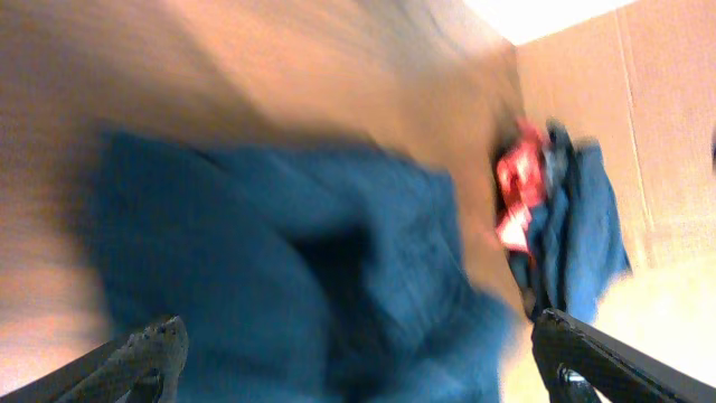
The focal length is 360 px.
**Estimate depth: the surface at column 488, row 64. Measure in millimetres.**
approx. 602 millimetres

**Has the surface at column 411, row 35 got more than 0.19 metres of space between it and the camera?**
yes

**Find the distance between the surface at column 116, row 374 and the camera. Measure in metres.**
approx. 0.068 metres

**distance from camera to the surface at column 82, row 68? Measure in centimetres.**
approx. 15.5 centimetres

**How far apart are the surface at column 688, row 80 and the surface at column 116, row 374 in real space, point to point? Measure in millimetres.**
approx. 820 millimetres

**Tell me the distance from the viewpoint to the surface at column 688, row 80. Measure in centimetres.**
approx. 59.3 centimetres

